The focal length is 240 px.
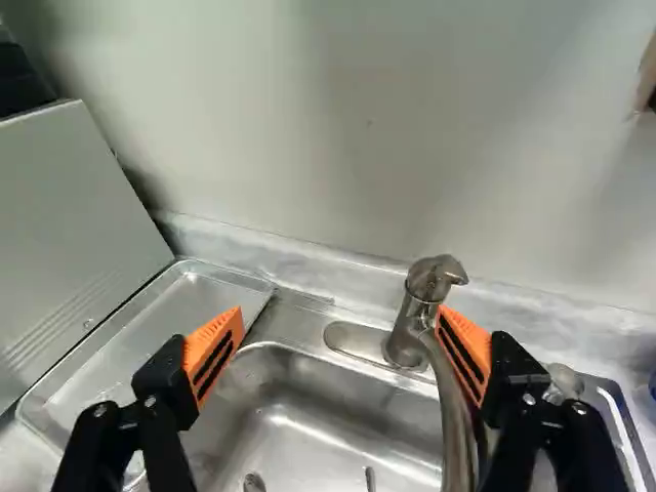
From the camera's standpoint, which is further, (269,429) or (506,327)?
(269,429)

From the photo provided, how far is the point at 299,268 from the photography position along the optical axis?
459mm

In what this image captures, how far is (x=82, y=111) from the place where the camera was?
320 mm

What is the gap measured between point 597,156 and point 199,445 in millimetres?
607

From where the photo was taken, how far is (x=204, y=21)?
0.896ft

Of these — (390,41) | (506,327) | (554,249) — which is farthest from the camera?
(506,327)

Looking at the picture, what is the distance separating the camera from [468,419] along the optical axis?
147mm

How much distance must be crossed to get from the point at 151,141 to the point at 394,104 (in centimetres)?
40.7

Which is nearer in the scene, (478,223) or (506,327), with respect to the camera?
(478,223)

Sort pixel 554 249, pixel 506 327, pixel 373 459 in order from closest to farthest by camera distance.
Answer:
pixel 554 249, pixel 506 327, pixel 373 459

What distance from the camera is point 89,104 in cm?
40.1

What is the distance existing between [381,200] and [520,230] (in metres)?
0.18

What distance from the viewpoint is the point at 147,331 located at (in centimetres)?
42.0

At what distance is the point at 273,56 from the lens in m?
0.28

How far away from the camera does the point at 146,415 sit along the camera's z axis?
98mm

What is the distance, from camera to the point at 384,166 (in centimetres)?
31.8

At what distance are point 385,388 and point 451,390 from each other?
0.23 m

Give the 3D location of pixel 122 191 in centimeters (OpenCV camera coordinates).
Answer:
(-35.1, -10.8, 39.5)

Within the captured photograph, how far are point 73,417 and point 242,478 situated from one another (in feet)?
0.92

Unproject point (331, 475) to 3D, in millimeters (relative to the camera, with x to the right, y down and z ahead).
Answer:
(-11, 389, 434)

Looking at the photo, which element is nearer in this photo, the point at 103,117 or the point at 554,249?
the point at 554,249

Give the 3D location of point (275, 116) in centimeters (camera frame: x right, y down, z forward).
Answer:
(-8.2, -18.5, 32.1)

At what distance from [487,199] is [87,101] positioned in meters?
0.65
